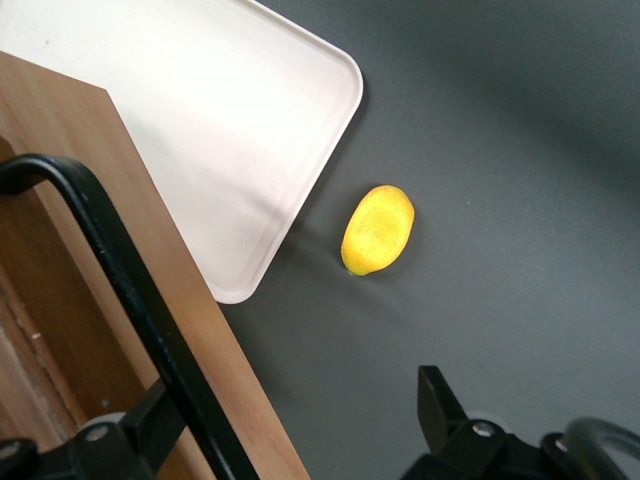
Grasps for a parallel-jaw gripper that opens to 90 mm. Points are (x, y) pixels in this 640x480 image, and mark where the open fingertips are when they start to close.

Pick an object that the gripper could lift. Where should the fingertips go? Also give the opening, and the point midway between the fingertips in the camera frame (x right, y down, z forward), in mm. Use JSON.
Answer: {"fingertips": [[341, 213], [411, 248]], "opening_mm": 73, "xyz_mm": [49, -9, 361]}

